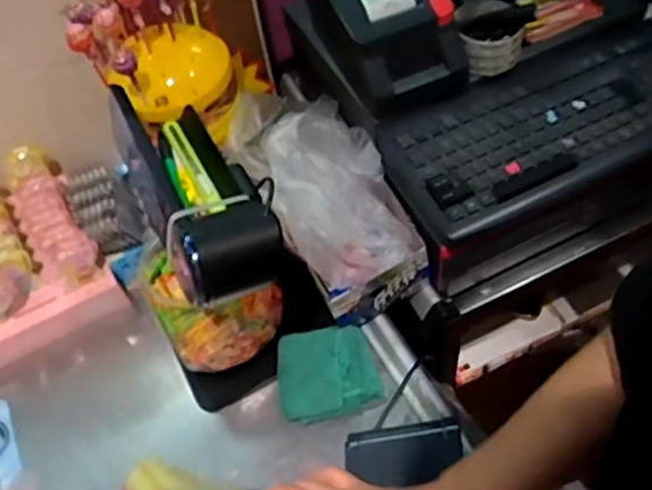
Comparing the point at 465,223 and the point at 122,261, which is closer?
the point at 465,223

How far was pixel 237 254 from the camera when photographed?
50.4cm

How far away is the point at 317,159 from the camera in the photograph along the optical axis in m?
0.742

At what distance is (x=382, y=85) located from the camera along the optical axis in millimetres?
683

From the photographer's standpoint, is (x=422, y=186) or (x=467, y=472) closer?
(x=467, y=472)

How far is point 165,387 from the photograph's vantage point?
73.8 cm

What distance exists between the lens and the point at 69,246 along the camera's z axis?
2.338ft

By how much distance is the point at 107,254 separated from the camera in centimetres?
75.3

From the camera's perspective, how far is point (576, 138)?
687 mm

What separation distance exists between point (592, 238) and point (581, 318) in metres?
0.208

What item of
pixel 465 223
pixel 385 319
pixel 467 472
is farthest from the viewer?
pixel 385 319

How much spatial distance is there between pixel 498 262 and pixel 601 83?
0.239 m

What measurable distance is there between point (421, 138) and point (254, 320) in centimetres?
26.7

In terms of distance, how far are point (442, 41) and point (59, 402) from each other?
56.9cm

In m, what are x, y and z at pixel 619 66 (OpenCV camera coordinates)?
(0.343, -0.209, 0.725)

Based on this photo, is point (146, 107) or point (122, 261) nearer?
point (146, 107)

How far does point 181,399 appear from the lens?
731mm

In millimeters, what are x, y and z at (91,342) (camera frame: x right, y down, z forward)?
(-268, 111, 752)

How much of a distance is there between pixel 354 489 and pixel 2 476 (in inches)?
17.15

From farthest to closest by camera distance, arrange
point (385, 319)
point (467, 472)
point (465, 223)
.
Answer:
point (385, 319) → point (465, 223) → point (467, 472)

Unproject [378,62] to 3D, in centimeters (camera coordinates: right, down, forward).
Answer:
(5.6, -19.3, 66.7)

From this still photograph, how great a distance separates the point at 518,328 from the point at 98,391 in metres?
0.570

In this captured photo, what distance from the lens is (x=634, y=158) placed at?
2.253 feet
